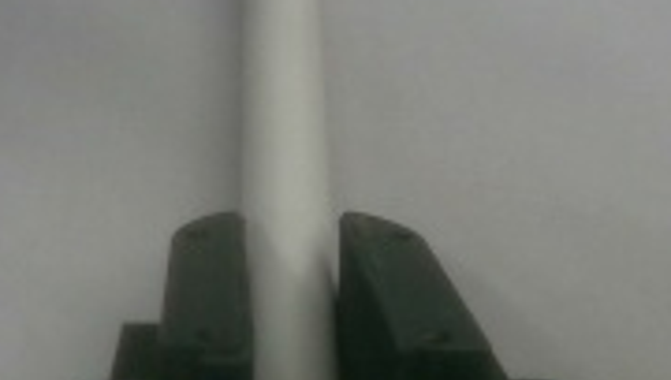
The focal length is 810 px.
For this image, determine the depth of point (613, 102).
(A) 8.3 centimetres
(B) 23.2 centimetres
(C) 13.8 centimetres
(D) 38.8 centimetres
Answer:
(C)
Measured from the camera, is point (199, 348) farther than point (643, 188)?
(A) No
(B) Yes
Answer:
(A)
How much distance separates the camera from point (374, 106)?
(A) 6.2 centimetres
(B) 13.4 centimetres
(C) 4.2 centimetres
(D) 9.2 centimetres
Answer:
(B)
